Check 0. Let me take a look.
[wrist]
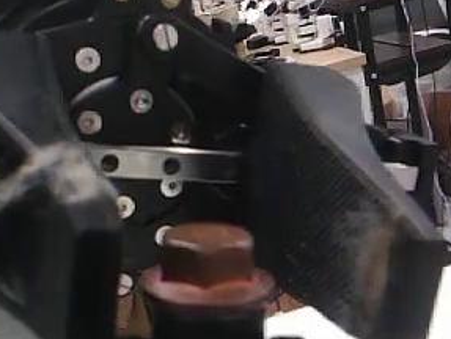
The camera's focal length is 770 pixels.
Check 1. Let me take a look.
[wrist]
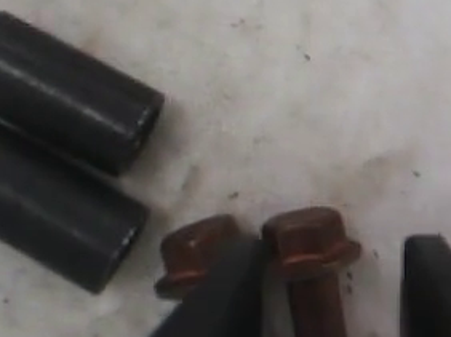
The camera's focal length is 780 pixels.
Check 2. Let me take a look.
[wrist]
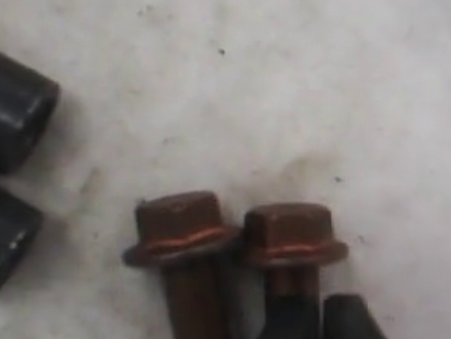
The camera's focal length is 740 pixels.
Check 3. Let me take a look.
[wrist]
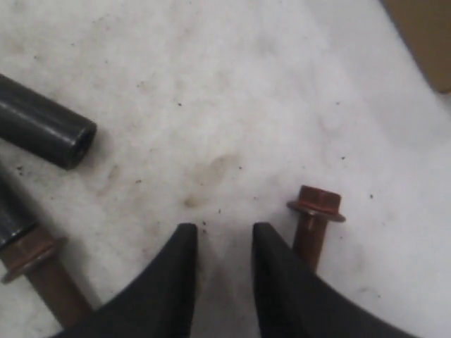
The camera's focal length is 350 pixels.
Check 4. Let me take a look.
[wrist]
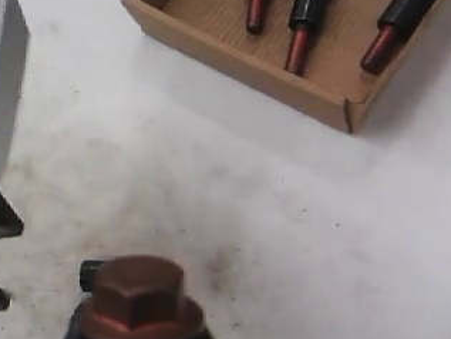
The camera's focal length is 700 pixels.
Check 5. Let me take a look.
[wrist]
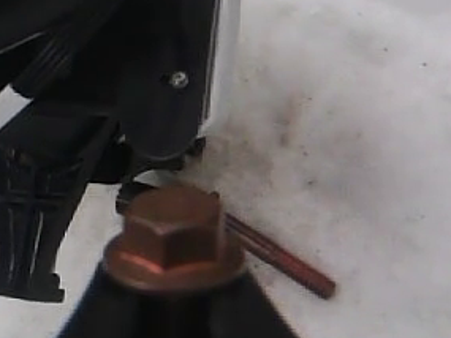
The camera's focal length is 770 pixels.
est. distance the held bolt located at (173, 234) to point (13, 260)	197 mm
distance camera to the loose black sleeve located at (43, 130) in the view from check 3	103 mm
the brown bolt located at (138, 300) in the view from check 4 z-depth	99 mm
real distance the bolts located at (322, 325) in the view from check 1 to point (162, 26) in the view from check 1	66 mm
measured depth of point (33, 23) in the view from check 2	138 mm
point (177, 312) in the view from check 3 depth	78 mm
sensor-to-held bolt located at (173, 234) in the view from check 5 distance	100 mm
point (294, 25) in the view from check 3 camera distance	134 mm
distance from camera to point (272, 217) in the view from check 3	128 mm
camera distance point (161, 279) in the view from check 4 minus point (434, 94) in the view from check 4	-291 mm
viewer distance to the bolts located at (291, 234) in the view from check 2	120 mm
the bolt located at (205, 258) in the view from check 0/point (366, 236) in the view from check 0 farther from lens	point (366, 236) in the view from check 0
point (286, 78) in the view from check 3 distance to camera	132 mm
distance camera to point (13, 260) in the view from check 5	282 mm
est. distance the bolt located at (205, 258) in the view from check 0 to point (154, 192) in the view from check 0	87 mm
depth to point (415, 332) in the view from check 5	334 mm
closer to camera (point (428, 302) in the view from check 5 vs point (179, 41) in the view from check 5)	point (179, 41) in the view from check 5
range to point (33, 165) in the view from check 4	426 mm
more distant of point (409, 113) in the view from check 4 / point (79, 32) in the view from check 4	point (79, 32) in the view from check 4
